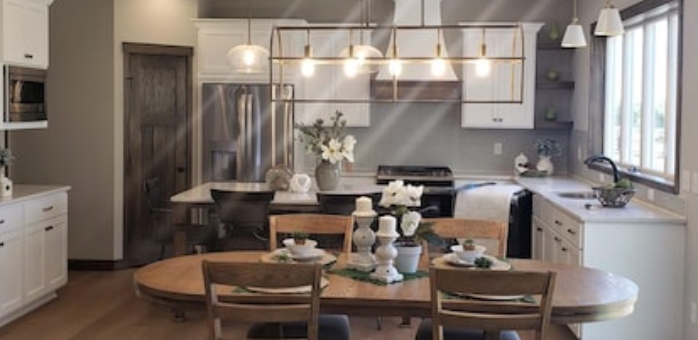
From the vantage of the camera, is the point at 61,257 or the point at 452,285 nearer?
the point at 452,285

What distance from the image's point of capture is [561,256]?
5480mm

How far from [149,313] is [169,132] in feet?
7.54

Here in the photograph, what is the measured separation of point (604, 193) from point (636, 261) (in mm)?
566

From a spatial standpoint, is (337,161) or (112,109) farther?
(112,109)

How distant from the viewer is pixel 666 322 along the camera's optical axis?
486cm

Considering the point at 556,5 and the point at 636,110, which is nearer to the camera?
the point at 636,110

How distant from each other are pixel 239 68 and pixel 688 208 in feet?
11.1

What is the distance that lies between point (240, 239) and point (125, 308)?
1109 mm

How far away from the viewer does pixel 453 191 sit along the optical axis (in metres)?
6.79

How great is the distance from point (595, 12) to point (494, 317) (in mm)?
4891

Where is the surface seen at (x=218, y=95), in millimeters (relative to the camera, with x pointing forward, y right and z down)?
(7646, -1195, -683)

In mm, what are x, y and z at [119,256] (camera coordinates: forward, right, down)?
(7409, -2043, 765)

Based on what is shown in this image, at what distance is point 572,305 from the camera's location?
307cm

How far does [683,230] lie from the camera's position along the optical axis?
4778 mm

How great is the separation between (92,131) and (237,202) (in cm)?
247

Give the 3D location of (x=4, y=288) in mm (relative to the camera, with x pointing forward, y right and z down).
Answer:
(5339, -2212, 758)

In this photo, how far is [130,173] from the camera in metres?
7.46

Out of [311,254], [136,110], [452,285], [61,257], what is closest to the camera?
[452,285]

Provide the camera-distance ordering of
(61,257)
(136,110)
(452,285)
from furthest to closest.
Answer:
(136,110)
(61,257)
(452,285)

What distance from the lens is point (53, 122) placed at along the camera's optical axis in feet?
23.9

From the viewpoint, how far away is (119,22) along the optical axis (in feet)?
23.8

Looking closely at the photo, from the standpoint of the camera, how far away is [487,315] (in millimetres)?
2937
